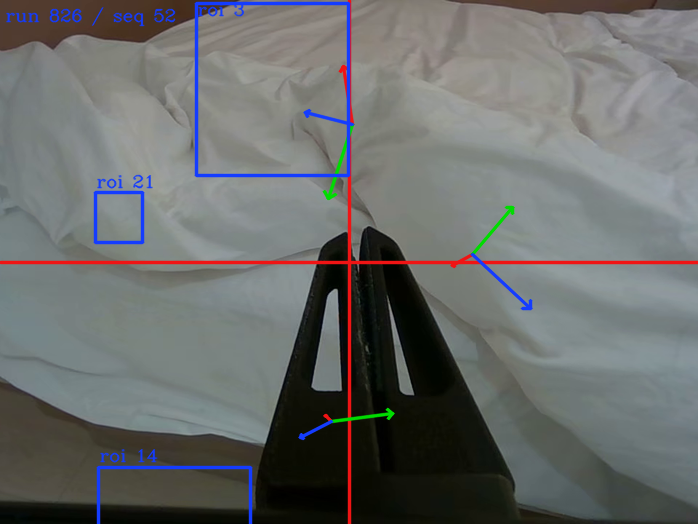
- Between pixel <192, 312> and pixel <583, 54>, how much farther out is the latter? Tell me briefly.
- Something like 71.4 cm.
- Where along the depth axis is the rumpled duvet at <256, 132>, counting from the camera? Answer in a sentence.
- Its depth is about 53.8 cm.
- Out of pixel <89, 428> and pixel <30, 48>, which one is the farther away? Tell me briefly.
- Probably pixel <89, 428>.
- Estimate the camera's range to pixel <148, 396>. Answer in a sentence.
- The camera is 64.7 cm from pixel <148, 396>.
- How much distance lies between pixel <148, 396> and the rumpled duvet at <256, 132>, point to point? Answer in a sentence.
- The distance is about 39.6 cm.
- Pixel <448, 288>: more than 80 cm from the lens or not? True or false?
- false
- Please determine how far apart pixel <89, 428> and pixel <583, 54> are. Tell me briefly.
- Roughly 147.1 cm.
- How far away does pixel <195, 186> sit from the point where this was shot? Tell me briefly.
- Close to 49.0 cm.
